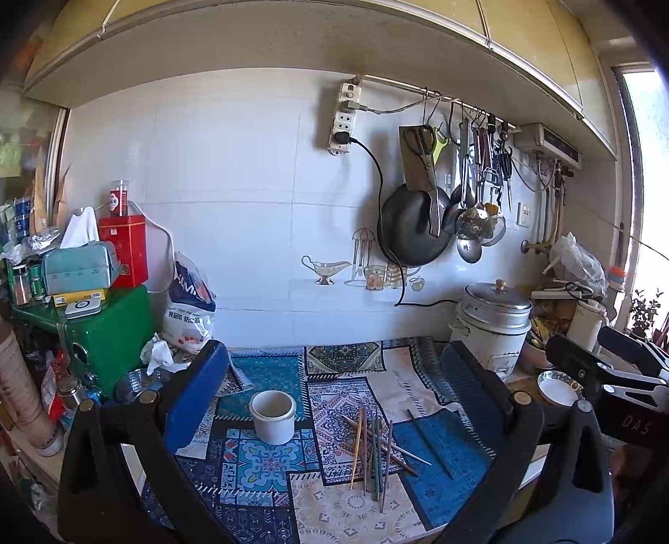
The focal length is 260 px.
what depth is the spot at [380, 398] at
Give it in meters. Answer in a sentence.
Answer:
In camera coordinates, the spot at [380, 398] has a depth of 0.616 m.
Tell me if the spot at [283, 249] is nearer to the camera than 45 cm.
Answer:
Nope
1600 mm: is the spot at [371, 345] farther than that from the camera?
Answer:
Nope
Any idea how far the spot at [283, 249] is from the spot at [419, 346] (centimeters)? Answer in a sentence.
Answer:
The actual distance between the spot at [283, 249] and the spot at [419, 346] is close to 52.9 cm.
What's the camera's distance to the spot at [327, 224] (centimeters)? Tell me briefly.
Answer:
The spot at [327, 224] is at a depth of 67.5 cm.
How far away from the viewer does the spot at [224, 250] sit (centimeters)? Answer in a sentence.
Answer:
In camera coordinates, the spot at [224, 250] has a depth of 64.3 cm.
